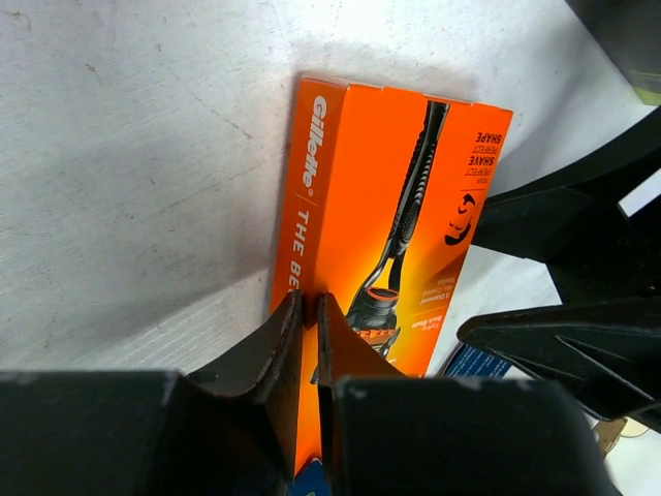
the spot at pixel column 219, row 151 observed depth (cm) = 13.3
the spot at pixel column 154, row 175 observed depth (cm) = 12.4
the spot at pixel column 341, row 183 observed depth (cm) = 13.4
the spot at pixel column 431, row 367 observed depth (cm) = 29.2
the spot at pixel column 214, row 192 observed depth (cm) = 13.8
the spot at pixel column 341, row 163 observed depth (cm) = 13.0
